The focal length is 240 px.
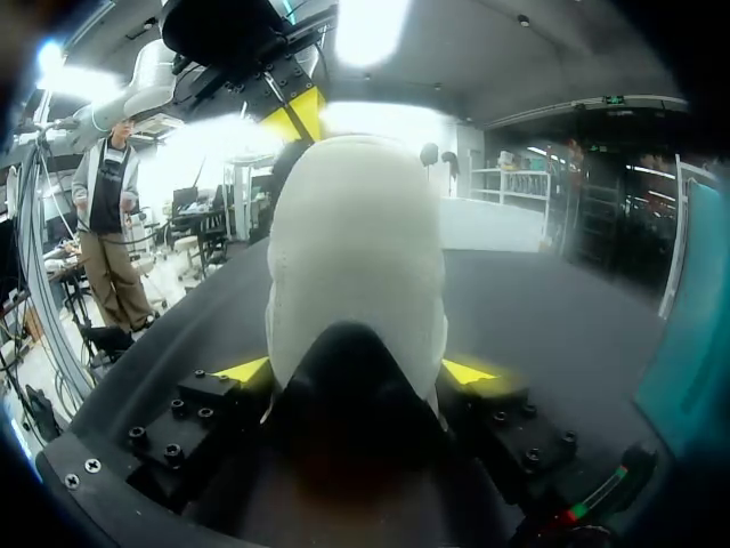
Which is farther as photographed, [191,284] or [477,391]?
[191,284]

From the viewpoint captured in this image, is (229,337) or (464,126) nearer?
(229,337)

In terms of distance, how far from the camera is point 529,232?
1.452ft

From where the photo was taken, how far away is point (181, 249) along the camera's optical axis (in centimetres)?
221.5

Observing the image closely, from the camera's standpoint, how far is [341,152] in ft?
0.268

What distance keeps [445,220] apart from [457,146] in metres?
5.178

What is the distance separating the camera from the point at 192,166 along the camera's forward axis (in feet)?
11.949

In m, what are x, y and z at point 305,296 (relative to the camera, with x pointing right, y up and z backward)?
(-0.018, -0.007, -0.081)

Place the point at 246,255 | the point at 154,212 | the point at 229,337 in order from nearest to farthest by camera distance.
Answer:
the point at 229,337
the point at 246,255
the point at 154,212

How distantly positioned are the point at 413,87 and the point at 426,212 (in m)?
5.413

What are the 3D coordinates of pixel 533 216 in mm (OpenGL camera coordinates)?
(402, 138, -431)

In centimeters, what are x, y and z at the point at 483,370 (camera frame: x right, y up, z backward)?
(8.3, -6.2, -13.5)

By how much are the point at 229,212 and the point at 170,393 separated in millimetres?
2232

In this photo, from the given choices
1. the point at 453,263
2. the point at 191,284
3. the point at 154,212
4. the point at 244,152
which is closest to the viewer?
the point at 453,263

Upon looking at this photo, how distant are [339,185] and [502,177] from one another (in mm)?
4496

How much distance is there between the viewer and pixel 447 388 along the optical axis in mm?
90

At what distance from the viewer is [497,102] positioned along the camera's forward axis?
2.969m

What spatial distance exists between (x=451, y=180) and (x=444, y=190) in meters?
0.268

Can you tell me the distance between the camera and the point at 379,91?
3.726 m

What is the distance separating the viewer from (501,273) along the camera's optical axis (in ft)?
1.029

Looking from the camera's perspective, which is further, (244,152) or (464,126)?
(464,126)

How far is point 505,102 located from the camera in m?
2.818

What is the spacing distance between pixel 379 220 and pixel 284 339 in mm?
54
